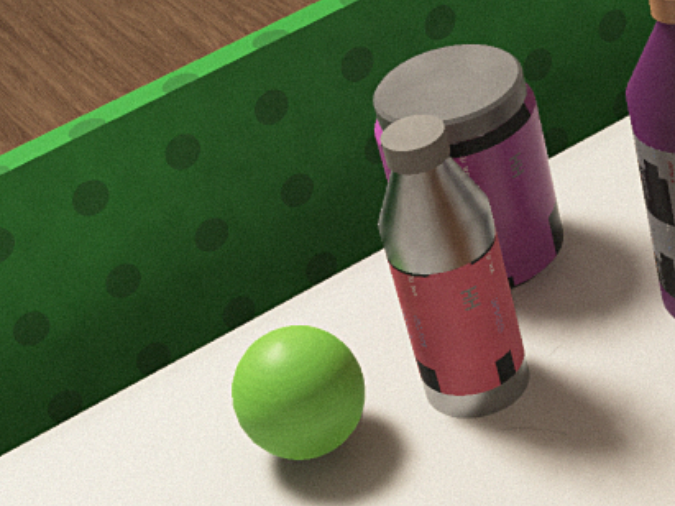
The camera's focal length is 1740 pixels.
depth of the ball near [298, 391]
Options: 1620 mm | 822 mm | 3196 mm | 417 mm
822 mm

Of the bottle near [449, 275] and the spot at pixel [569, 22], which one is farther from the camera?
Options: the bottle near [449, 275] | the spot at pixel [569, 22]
the spot at pixel [569, 22]

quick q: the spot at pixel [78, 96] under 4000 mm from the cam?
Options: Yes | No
Yes

